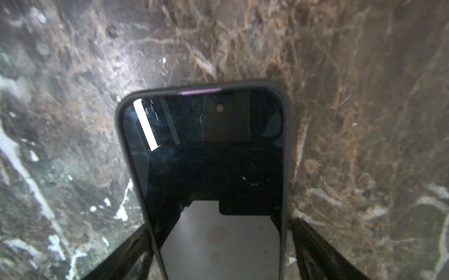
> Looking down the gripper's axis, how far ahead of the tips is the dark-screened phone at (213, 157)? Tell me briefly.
About 0.7 cm along the axis.
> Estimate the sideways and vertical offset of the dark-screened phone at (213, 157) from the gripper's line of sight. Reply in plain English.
Needs 0.5 cm to the left and 4.2 cm up to point at the dark-screened phone at (213, 157).
